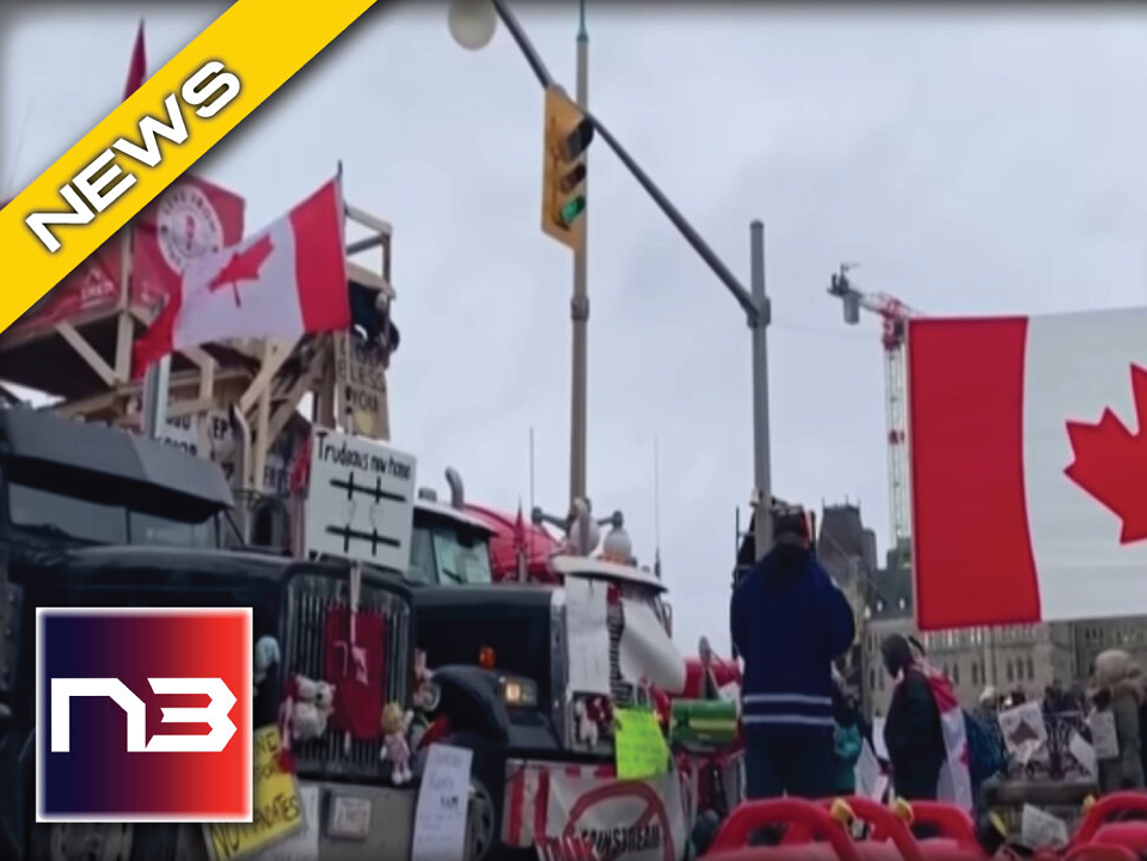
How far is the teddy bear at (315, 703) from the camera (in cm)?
889.1
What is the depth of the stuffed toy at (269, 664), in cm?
866.4
